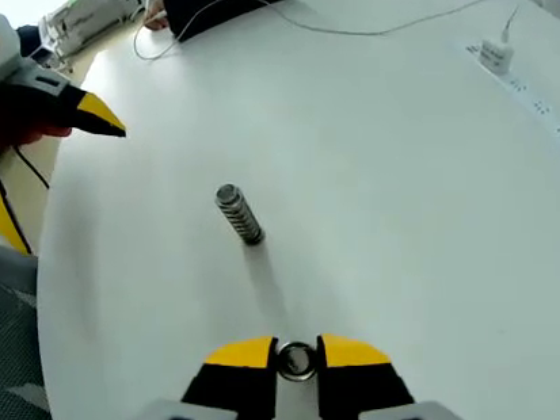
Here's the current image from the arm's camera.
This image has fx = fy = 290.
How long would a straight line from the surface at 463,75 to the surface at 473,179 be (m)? 0.154 m
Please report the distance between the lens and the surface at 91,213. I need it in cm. 24.3 cm
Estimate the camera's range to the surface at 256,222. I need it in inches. 7.3 in
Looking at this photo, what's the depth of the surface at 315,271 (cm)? 17.9 cm
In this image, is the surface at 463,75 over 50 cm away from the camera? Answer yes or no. No
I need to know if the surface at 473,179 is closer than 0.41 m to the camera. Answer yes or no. Yes
